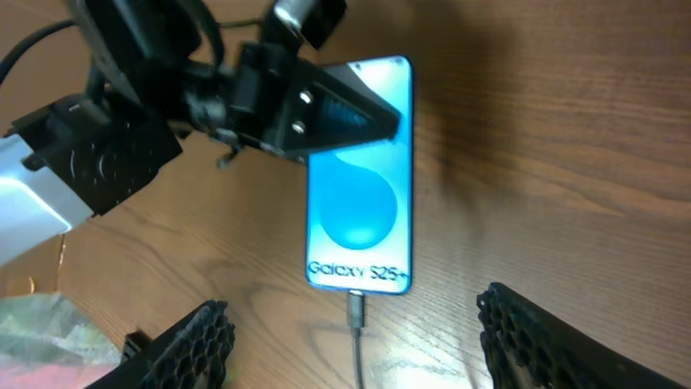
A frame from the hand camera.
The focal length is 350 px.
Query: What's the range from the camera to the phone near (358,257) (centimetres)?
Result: It's about 23.1 centimeters away.
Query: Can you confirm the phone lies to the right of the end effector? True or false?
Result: true
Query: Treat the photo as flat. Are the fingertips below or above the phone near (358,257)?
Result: The fingertips appear below the phone near (358,257) in the photo.
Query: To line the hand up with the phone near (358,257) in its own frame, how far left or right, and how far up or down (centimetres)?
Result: Move 1.0 centimeters right and 6.4 centimeters down.
